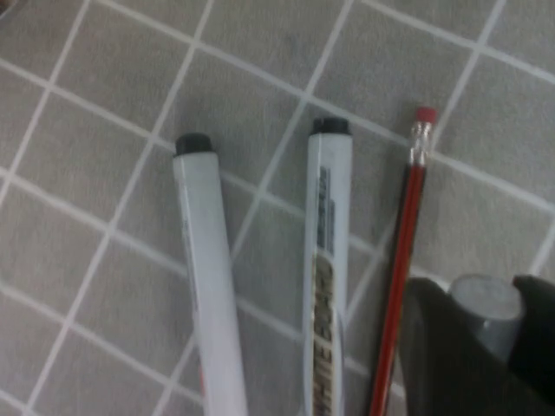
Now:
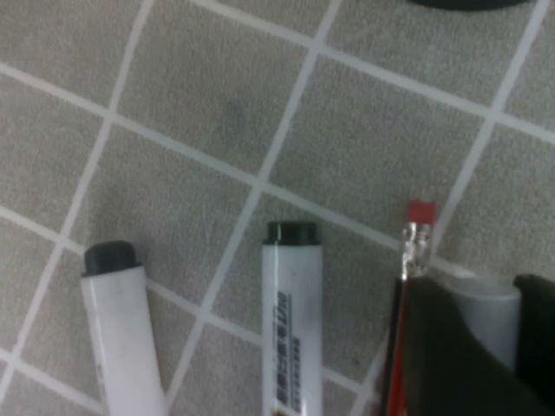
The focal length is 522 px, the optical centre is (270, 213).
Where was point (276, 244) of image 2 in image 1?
[320, 133]
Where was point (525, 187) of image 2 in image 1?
[500, 100]
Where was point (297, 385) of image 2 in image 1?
[332, 235]
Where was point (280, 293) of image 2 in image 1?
[322, 167]
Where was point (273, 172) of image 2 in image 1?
[316, 88]
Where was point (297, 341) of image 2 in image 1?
[333, 202]
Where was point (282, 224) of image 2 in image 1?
[324, 118]
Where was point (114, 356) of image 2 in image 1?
[198, 213]
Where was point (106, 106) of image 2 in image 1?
[192, 35]
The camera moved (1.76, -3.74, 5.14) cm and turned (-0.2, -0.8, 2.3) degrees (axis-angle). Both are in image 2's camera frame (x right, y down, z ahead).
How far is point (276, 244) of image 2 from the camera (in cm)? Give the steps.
Same point in image 1: (320, 133)
Lens distortion: small
With the camera's turn undone = (320, 133) rotated by (0.2, 0.8, -2.3) degrees = (324, 129)
Shift in y = 129 - 244 = -115 px
Pixels from centre = 129 - 213 = -84 px
Depth = (focal length * move down - pixels from centre * move ahead) / shift = (522 * (-3.74) - (-84) * 5.14) / (-115) = (-1952.28 - (-431.76)) / (-115) = -1520.52 / (-115) = 13.2 cm
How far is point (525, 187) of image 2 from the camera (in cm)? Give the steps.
Same point in image 1: (500, 100)
Lens distortion: small
With the camera's turn undone = (500, 100) rotated by (0.2, 0.8, -2.3) degrees = (504, 88)
Shift in y = 88 - 187 = -99 px
Pixels from centre = 88 - 213 = -125 px
Depth = (focal length * move down - pixels from centre * move ahead) / shift = (522 * (-3.74) - (-125) * 5.14) / (-99) = (-1952.28 - (-642.5)) / (-99) = -1309.78 / (-99) = 13.2 cm
